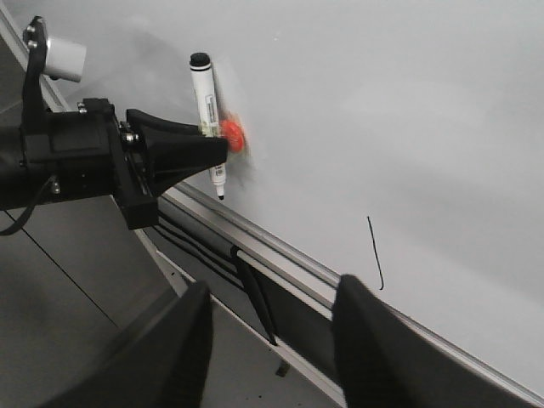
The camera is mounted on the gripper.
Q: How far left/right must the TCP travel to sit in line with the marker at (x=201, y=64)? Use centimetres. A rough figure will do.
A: My estimate is 5 centimetres to the left.
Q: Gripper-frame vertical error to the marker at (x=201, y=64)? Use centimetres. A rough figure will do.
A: You'd move 5 centimetres up.
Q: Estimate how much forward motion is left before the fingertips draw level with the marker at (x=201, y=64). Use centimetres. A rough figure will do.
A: I'd say 22 centimetres.
